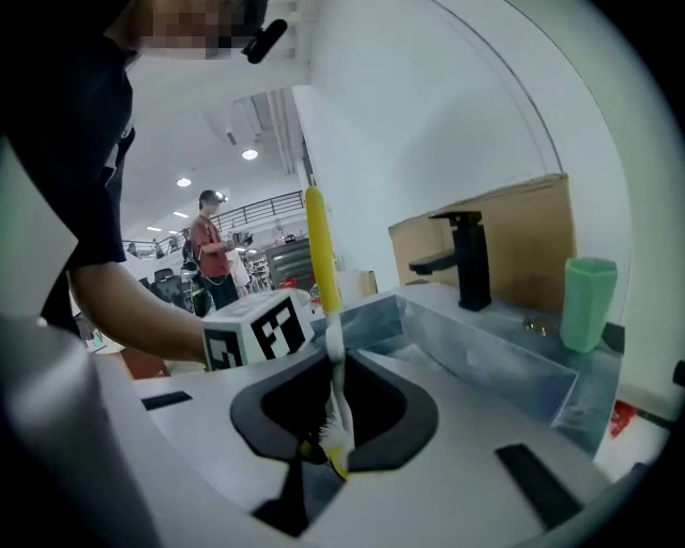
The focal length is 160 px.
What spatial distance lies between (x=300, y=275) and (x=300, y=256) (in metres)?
0.17

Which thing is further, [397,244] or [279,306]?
[397,244]

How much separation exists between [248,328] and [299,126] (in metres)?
5.41

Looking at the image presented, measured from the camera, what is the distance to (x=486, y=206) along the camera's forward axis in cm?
24.3

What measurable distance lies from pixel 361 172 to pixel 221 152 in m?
5.92

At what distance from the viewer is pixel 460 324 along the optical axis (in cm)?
22.3

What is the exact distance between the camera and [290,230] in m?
6.06

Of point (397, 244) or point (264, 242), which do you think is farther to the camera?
point (264, 242)

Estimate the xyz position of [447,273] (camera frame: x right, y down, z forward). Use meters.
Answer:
(0.284, 0.008, 0.393)

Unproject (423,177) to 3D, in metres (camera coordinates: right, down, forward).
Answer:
(0.236, -0.274, 0.408)

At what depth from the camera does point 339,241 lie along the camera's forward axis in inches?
74.60

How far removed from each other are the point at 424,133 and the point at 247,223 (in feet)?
22.64

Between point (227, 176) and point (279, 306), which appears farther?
point (227, 176)

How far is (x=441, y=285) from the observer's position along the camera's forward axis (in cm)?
41.2

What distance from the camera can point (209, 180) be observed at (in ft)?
14.52

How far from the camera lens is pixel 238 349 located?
9.4cm

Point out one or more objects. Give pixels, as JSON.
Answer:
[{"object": "person", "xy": [213, 257]}]

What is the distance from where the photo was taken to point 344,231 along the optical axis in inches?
61.82
